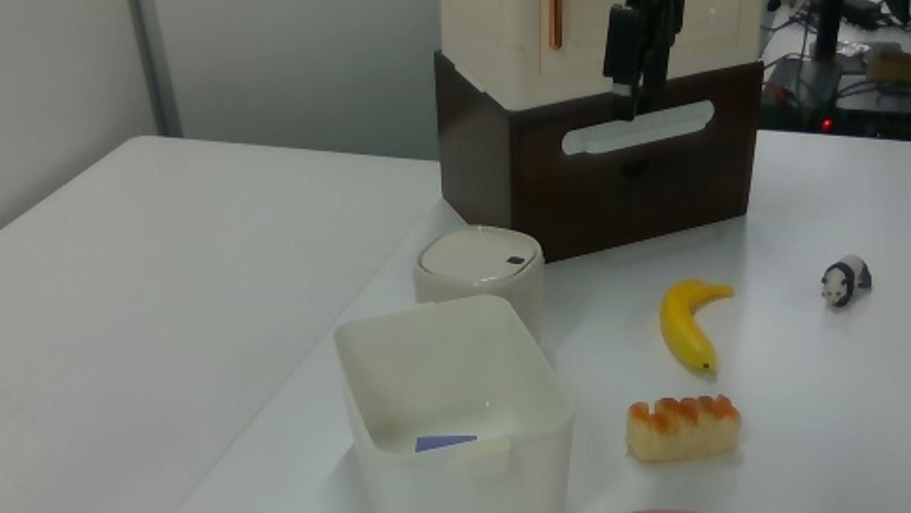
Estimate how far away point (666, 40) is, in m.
1.08
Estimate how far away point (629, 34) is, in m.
0.98
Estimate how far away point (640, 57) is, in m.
1.01
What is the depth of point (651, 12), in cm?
100.7
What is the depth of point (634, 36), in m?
0.98
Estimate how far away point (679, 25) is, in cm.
109.4
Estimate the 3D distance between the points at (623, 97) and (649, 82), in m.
0.10
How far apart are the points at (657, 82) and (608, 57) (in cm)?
13.1
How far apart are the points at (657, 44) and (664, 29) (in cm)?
2.7
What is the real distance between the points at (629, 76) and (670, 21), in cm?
9.6
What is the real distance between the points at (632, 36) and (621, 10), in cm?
2.4
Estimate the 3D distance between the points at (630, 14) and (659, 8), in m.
0.05
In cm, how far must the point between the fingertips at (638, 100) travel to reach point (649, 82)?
4.4
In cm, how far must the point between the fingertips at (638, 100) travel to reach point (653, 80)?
4.4
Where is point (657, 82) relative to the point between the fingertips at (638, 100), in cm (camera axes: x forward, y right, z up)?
2.7, 2.3, 2.6
